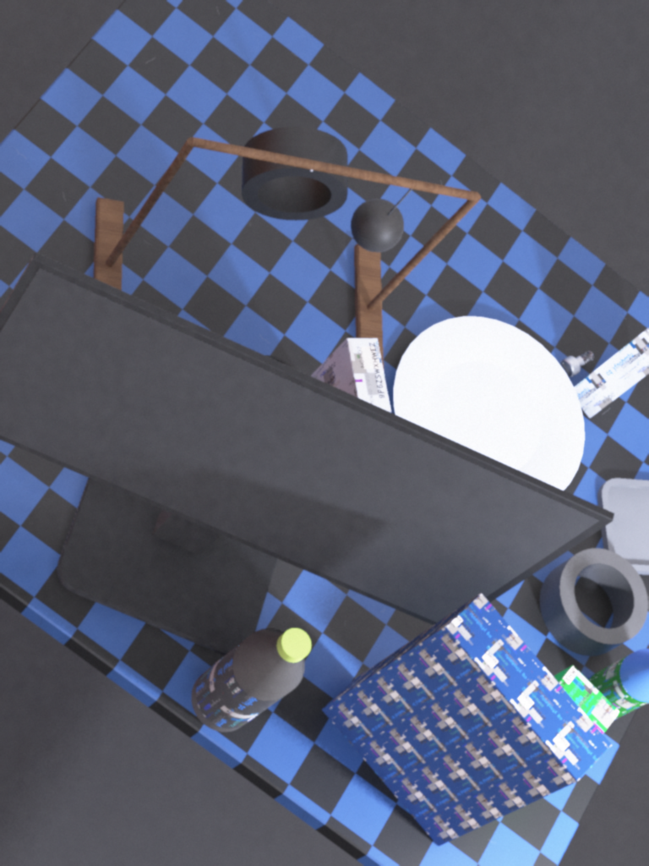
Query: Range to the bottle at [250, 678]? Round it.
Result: 2.1 m
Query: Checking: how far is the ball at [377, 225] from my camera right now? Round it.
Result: 2.2 m
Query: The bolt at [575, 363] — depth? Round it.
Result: 2.5 m
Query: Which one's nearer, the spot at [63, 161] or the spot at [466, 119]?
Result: the spot at [63, 161]
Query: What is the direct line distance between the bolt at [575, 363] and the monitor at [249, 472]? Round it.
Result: 0.6 m
